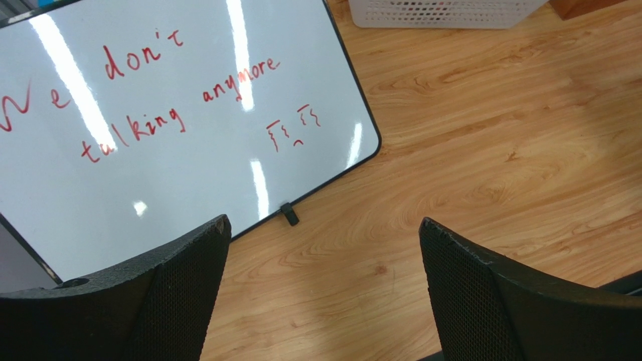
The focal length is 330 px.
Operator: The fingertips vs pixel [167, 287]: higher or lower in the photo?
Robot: Higher.
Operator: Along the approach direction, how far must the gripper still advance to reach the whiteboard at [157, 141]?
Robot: Roughly 18.4 centimeters.
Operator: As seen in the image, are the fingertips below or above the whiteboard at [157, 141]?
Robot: Below.
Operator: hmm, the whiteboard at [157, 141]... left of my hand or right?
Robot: Left.
